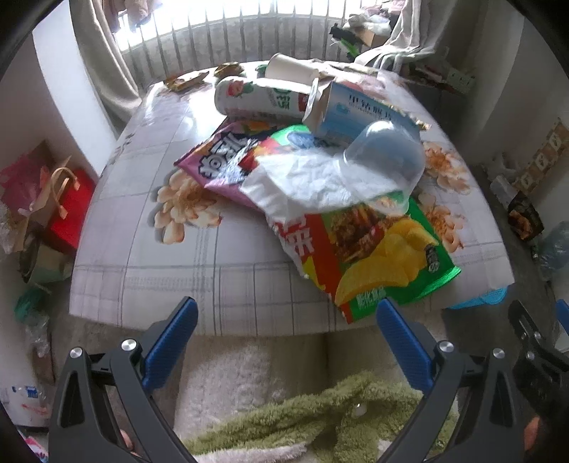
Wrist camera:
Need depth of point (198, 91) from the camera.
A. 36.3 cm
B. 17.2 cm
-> A
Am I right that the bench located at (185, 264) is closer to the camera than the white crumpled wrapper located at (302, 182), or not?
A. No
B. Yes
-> A
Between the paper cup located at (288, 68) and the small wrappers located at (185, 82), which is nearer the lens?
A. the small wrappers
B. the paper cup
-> B
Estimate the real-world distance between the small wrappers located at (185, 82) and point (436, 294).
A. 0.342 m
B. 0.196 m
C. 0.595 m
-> C
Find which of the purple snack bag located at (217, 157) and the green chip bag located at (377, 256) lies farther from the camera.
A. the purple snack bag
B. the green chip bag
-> A
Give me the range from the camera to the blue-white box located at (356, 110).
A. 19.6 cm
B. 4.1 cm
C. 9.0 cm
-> A
